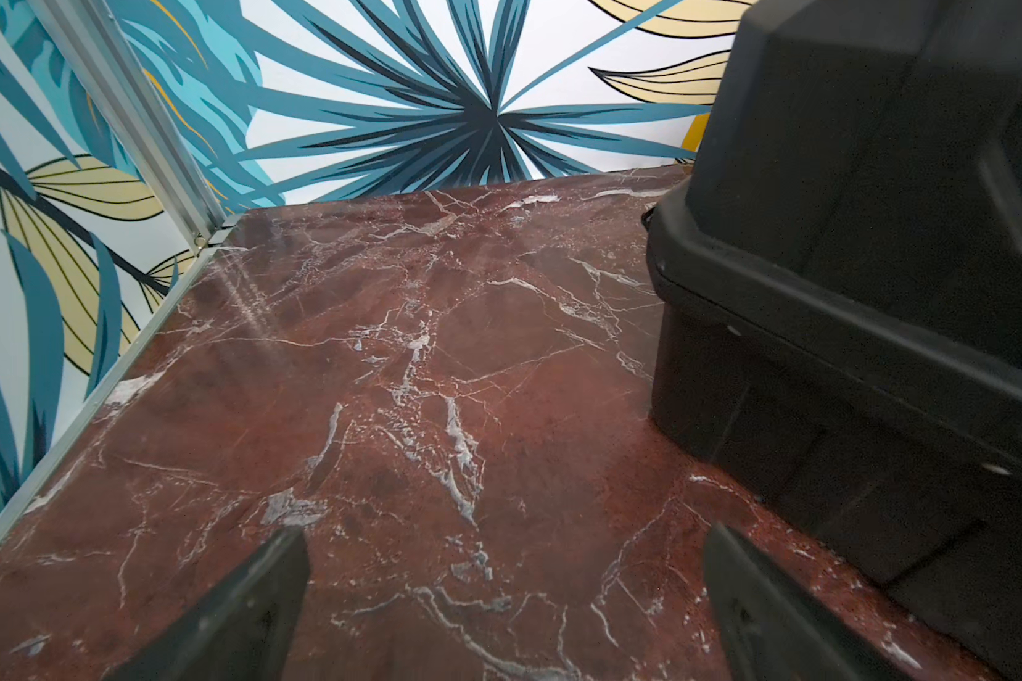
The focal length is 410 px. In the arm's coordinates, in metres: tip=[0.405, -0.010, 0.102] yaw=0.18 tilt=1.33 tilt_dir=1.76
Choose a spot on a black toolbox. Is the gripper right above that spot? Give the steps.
Black toolbox: pixel (871, 245)
Spot straight below the gripper: (516, 652)
Error right in the picture ~ 0.089 m
Error up in the picture ~ 0.044 m
Picture right, in the arm's axes = (cos(yaw), sin(yaw)) = (cos(0.18), sin(0.18)) = (0.984, 0.179)
Picture up, in the arm's axes = (-sin(yaw), cos(yaw)) = (-0.179, 0.984)
Move = error right * picture right + error up * picture up = 0.089 * (0.984, 0.179) + 0.044 * (-0.179, 0.984) = (0.080, 0.059) m
Target = tip + move = (0.405, -0.010) + (0.080, 0.059) = (0.485, 0.049) m
Distance to move = sqrt(0.080**2 + 0.059**2) = 0.099 m
Lined up (within 0.02 m)? 0.099 >= 0.02, so no
